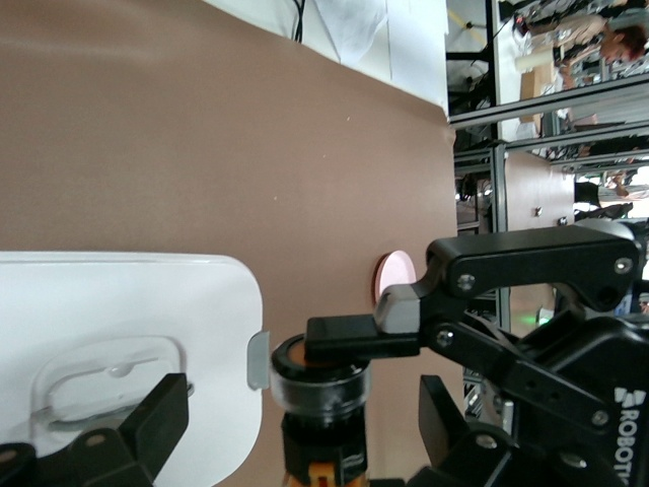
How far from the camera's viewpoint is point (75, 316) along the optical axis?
0.303 meters

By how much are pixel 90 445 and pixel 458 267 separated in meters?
0.149

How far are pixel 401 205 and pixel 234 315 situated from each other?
70.3cm

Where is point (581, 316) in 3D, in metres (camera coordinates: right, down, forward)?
(0.117, 0.031, 0.179)

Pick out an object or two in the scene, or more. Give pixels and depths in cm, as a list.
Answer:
- switch (316, 391): 17.6 cm

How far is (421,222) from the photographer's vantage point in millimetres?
1126

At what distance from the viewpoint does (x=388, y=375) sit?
981 mm

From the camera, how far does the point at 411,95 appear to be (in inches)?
42.95

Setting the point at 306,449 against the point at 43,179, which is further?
the point at 43,179

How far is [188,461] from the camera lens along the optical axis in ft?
1.231

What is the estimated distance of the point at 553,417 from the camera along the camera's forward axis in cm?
17.5

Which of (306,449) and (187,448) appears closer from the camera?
(306,449)

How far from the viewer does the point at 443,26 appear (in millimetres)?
1280

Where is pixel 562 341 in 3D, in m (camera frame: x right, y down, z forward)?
(0.107, 0.043, 0.179)

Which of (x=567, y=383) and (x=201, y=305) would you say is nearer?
(x=567, y=383)

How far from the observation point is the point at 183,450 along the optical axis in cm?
37.1

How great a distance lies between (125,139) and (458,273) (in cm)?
45.6

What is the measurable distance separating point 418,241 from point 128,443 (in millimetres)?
1044
